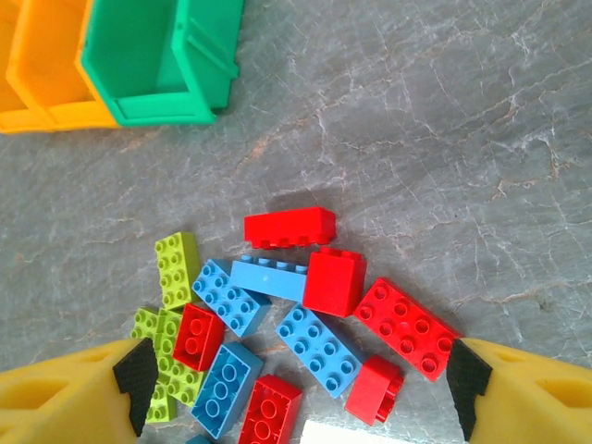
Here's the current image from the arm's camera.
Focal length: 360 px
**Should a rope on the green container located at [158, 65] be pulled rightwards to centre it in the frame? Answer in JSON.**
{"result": "yes"}

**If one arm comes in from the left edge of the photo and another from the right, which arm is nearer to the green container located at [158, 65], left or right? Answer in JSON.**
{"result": "left"}

